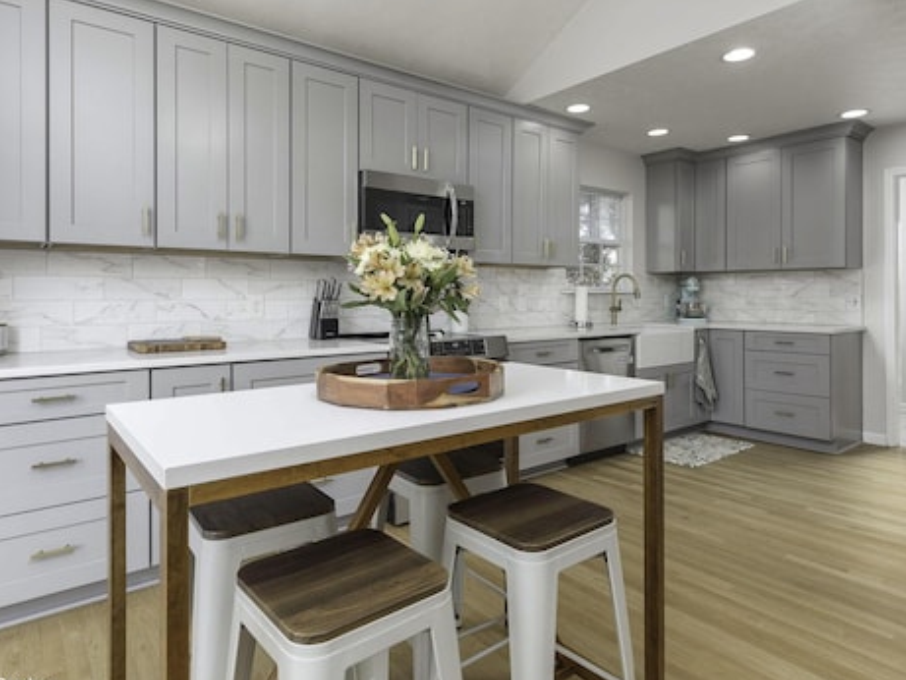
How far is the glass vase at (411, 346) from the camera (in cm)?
142.3
